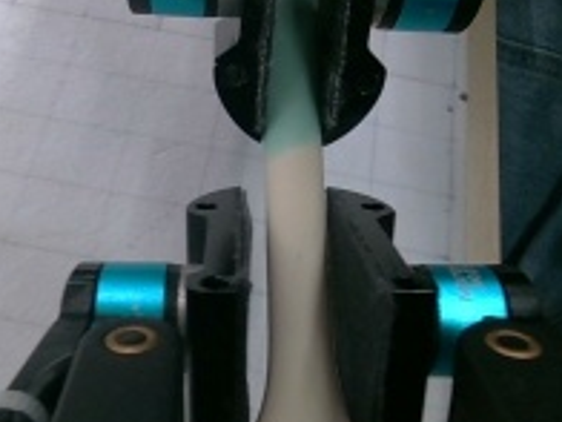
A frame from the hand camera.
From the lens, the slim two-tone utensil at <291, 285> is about 8.9 centimetres away.
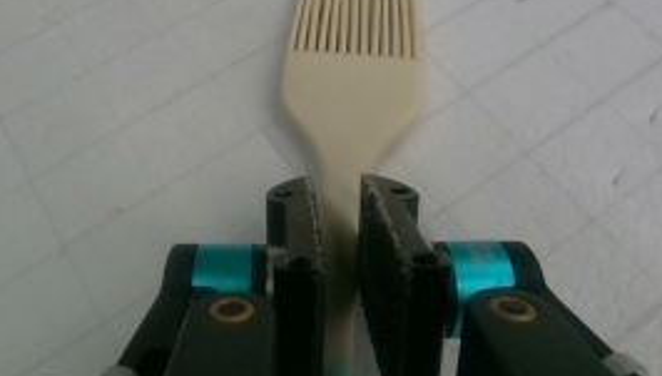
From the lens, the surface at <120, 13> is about 13.8 centimetres away.
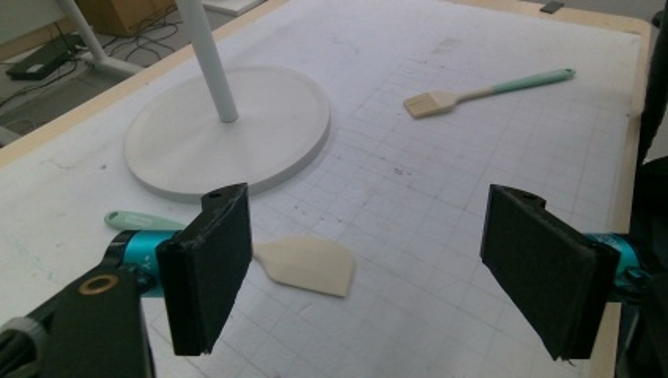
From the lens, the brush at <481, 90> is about 36.7 centimetres away.
